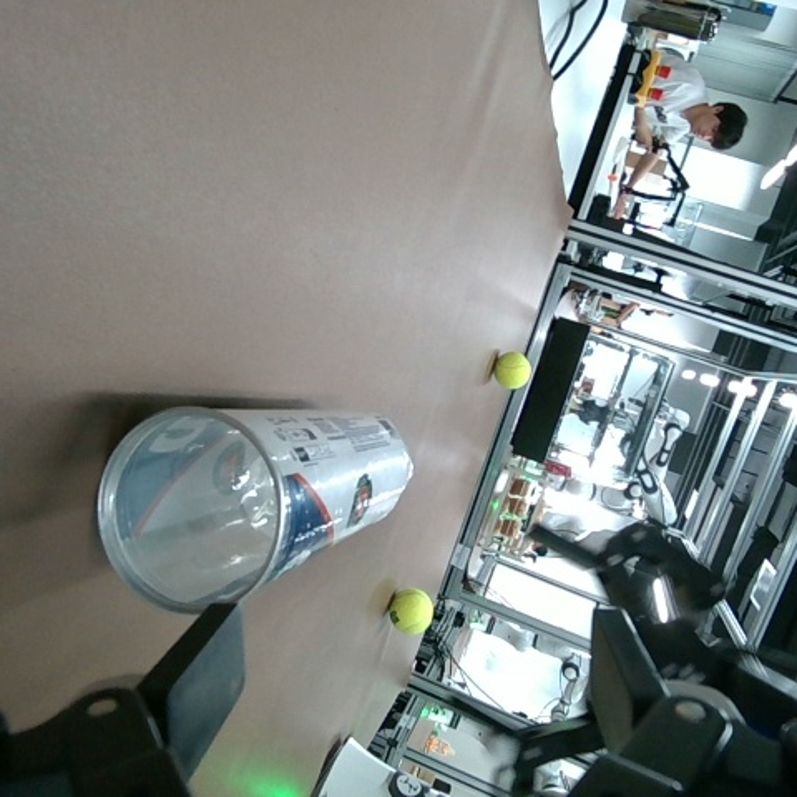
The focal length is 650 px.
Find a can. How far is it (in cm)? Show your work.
Location: (190, 490)
Opposite edges: (203, 408), (293, 565)
Size in pixels = √((293 - 203)² + (565 - 408)²) = 181 px
True size ≈ 7.5 cm
Depth = focal length × true size / size in pixels = 650 × 7.5 / 181 = 26.9 cm
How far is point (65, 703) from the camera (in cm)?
26.5
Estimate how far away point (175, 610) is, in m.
0.265
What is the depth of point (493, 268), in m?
0.849
